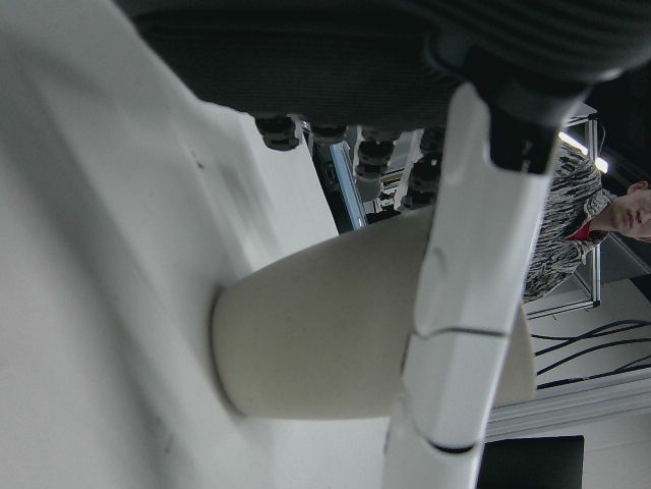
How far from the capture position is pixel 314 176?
20.34 inches

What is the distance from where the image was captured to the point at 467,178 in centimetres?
7.9

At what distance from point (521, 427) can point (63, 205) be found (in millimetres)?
734

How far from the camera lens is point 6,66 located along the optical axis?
10.9 cm

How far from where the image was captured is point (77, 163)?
0.13m

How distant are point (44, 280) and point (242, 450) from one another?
10.6cm

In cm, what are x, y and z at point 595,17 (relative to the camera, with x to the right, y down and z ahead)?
(3.6, -3.0, 6.3)

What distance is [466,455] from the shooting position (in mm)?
103

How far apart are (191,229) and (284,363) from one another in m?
0.07

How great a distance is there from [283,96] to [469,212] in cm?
4.3

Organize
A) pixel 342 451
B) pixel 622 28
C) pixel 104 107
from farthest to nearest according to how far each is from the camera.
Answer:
1. pixel 342 451
2. pixel 104 107
3. pixel 622 28

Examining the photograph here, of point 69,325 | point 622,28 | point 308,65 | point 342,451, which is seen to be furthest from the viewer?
point 342,451

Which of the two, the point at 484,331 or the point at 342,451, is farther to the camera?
the point at 342,451

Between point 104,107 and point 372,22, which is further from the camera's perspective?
point 104,107

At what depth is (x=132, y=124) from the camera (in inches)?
6.27

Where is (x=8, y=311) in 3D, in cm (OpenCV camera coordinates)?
(-6.3, 1.4, 9.3)

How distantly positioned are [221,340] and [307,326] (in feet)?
0.12

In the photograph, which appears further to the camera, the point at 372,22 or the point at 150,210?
the point at 150,210

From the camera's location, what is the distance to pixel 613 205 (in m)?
1.47

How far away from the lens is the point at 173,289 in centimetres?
15.8

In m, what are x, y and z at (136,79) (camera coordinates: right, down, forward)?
(-0.069, -0.059, 0.171)

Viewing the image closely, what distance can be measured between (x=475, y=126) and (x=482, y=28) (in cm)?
1.6

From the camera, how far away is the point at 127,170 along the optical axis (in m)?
0.15
